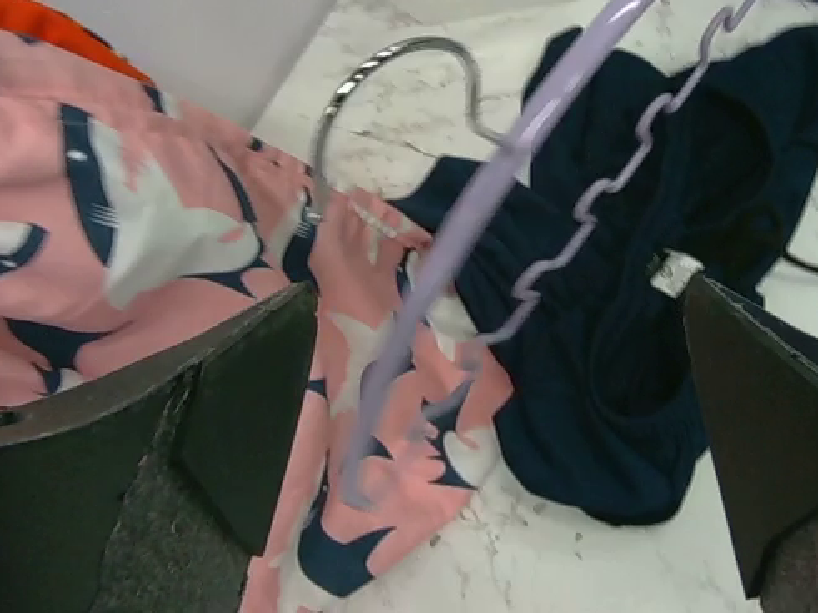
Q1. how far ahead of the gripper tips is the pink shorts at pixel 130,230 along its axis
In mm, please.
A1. Close to 98 mm.

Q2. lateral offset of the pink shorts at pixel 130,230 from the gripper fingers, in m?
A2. 0.165 m left.

